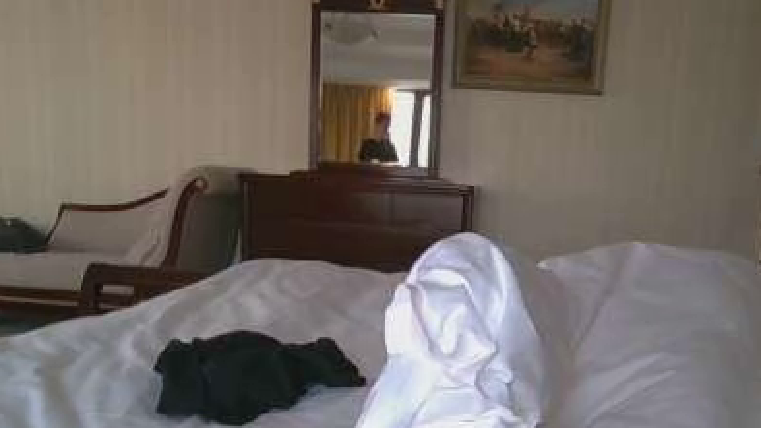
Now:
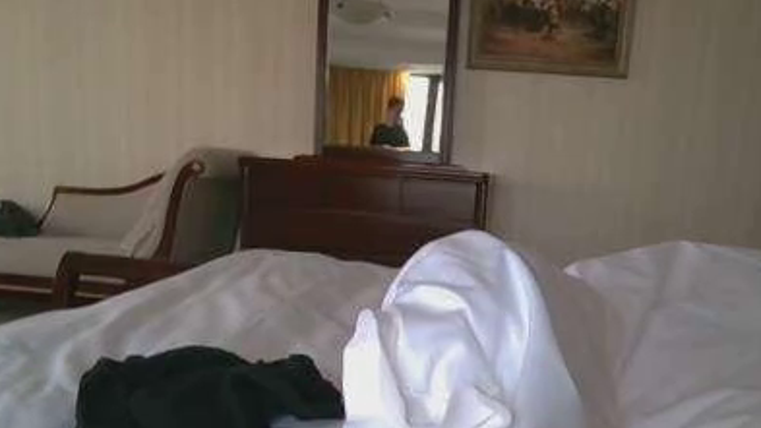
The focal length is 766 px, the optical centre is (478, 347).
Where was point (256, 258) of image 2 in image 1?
[266, 266]
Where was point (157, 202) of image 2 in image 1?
[163, 217]
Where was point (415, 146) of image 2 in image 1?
[403, 160]
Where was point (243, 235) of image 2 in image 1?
[243, 248]
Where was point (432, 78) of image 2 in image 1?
[417, 93]
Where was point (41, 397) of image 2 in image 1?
[124, 372]
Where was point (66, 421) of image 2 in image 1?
[149, 387]
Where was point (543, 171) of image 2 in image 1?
[525, 183]
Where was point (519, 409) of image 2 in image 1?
[500, 344]
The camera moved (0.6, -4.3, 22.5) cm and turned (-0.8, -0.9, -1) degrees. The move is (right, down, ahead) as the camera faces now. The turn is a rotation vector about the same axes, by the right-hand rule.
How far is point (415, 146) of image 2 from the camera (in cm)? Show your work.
In image 1: (403, 160)
Lens distortion: small
Corrected for the turn = (403, 160) rotated by (0.8, 0.9, 1) degrees = (418, 148)
Shift in x = 418 - 415 = 3 px, too small to triangulate
Depth ~ 392.8 cm
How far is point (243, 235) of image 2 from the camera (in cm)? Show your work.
In image 1: (243, 248)
Lens distortion: small
Corrected for the turn = (243, 248) rotated by (0.8, 0.9, 1) degrees = (258, 234)
Shift in x = 258 - 243 = 15 px
Pixels from centre = 258 - 478 = -220 px
Depth = (focal length * move right - pixels from centre * move ahead) / shift = (766 * 0.6 - (-220) * 22.5) / 15 = (459.6 - (-4950)) / 15 = 5409.6 / 15 = 360.6 cm
